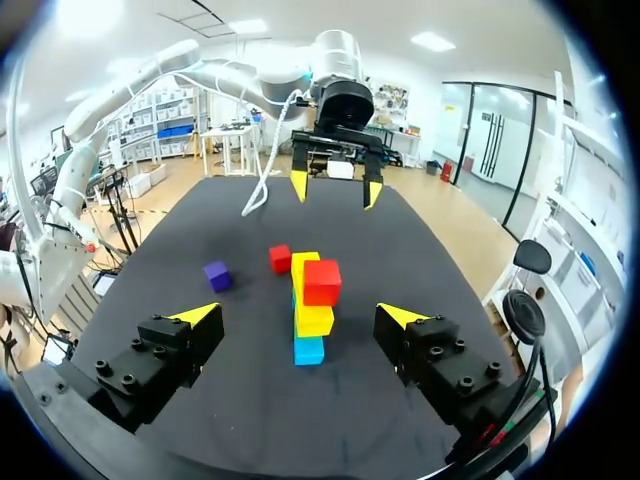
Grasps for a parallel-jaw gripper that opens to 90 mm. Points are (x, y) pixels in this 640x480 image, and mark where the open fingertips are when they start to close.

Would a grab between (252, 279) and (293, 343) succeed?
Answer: No

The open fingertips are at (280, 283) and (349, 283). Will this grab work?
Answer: Yes

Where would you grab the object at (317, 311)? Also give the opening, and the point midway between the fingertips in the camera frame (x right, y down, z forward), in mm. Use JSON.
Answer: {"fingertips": [[282, 284], [345, 279]], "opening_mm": 64, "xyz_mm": [8, 49, 206]}

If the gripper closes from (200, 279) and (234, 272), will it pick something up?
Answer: Yes

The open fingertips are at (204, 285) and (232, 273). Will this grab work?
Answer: Yes

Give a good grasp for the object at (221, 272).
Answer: [[203, 286], [233, 273]]

